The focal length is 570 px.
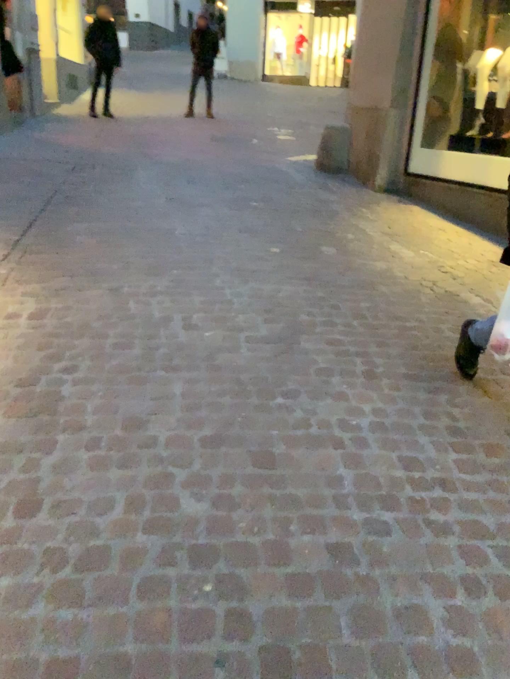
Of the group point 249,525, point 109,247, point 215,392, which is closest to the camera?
point 249,525

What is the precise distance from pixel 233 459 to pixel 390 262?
2.63 meters

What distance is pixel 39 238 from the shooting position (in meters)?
4.04

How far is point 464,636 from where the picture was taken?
1.42 m

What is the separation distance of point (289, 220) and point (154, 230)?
3.97 feet

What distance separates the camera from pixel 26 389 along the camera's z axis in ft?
7.50

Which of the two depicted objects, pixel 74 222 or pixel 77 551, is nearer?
pixel 77 551

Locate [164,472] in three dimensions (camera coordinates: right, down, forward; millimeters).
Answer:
(-294, 463, 1864)

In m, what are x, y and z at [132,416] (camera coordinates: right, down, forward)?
(-0.46, 0.32, 2.15)

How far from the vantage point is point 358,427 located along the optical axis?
2221 millimetres

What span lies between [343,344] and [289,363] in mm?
381

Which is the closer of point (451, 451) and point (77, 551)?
point (77, 551)

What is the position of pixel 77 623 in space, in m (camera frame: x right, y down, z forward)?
(-0.42, 0.69, 1.34)

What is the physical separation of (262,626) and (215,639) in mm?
122

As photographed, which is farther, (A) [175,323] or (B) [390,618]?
(A) [175,323]

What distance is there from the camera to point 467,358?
8.68ft

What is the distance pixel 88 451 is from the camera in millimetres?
1948

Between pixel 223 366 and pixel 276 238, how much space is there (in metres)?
2.00

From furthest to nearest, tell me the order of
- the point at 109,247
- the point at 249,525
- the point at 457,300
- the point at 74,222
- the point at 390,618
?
the point at 74,222, the point at 109,247, the point at 457,300, the point at 249,525, the point at 390,618

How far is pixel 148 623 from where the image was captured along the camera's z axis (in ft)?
4.44

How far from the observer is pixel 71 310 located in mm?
2986

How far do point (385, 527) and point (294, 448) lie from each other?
44cm

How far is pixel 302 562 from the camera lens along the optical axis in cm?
157
